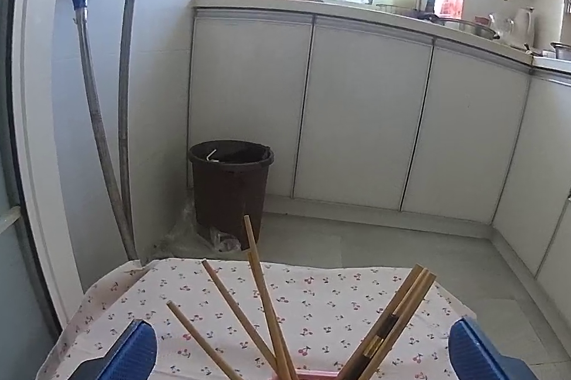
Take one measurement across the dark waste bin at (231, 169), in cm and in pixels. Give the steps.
Real span ~ 21.6 cm
Opposite edges: (193, 185), (263, 198)
Span in the image = sqrt((263 - 193)**2 + (198 - 185)**2) = 71 px
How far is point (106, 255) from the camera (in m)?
0.73
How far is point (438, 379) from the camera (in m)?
0.42
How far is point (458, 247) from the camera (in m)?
1.32
